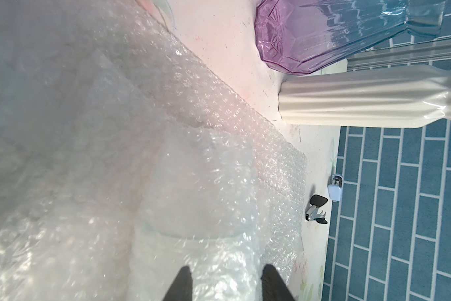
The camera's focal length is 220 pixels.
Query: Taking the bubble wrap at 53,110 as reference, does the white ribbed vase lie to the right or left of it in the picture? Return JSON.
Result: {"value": "right"}
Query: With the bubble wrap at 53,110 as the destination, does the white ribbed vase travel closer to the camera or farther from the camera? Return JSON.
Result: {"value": "closer"}
